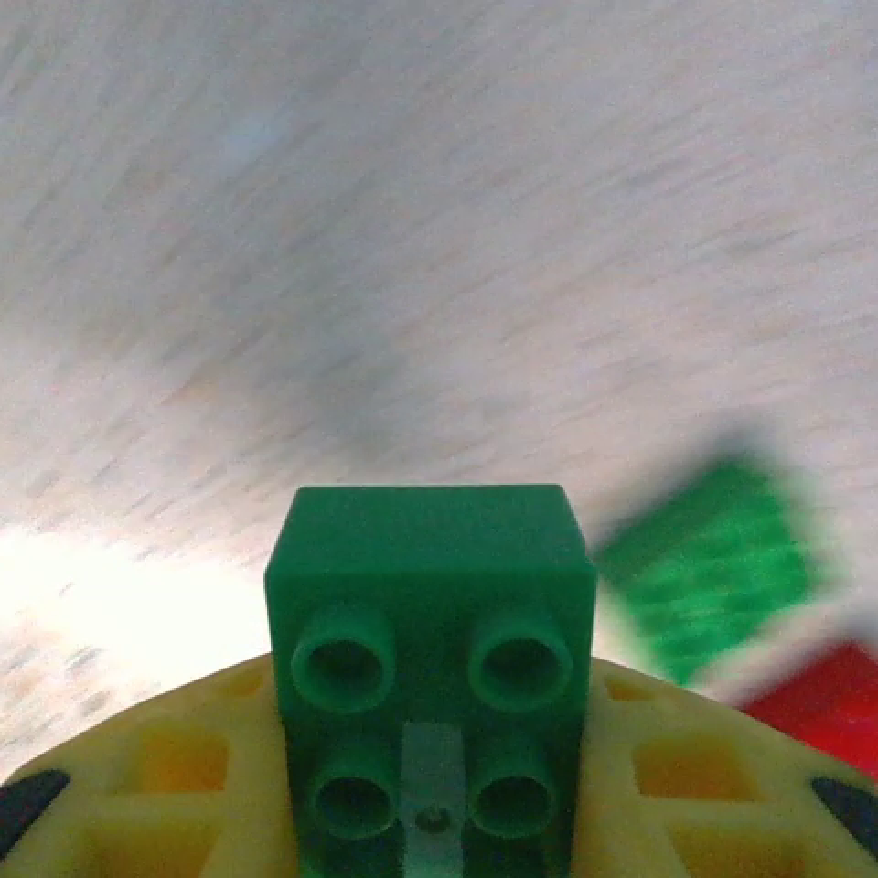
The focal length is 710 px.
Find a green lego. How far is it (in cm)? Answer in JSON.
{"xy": [434, 608], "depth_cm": 6.7}
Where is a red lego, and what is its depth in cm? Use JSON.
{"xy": [840, 705], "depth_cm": 17.2}
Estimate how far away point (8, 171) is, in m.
0.122
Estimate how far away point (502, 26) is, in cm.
13.3
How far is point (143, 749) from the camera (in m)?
0.067
